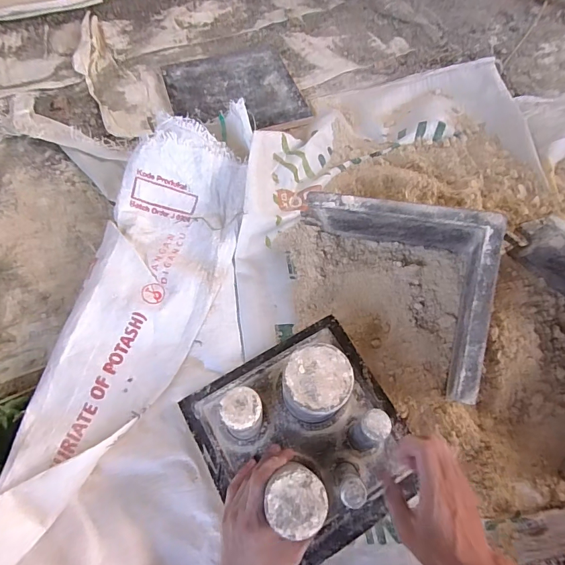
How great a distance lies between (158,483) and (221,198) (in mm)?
404

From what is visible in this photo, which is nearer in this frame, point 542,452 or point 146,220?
point 542,452

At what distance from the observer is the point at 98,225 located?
2.146ft

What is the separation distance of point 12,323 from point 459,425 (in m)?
0.631

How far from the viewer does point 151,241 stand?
0.597 m

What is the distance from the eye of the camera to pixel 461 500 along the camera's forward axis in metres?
0.362

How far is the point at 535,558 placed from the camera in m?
0.430

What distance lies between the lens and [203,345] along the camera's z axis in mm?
549

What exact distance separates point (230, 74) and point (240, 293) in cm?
48.0

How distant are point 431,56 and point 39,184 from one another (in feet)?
2.598

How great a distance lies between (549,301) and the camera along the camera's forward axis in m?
0.540

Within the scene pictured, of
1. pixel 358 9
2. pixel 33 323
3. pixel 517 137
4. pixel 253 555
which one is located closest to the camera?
pixel 253 555

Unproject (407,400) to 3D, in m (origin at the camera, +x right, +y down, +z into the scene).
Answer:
(0.162, 0.153, 0.509)

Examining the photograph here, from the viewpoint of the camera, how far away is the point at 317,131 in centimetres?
69.1

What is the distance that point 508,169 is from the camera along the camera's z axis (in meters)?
0.652

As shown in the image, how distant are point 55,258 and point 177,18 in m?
0.635

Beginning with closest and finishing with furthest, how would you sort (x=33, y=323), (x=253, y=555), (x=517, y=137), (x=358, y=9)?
(x=253, y=555) < (x=33, y=323) < (x=517, y=137) < (x=358, y=9)

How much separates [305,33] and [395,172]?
466mm

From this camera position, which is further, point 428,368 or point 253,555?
point 428,368

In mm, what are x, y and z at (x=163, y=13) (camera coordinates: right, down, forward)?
(-276, -622, 911)

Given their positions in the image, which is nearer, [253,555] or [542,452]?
[253,555]

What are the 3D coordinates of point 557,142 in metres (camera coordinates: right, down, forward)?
(0.471, -0.239, 0.673)

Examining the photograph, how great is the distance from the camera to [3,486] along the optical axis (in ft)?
1.398
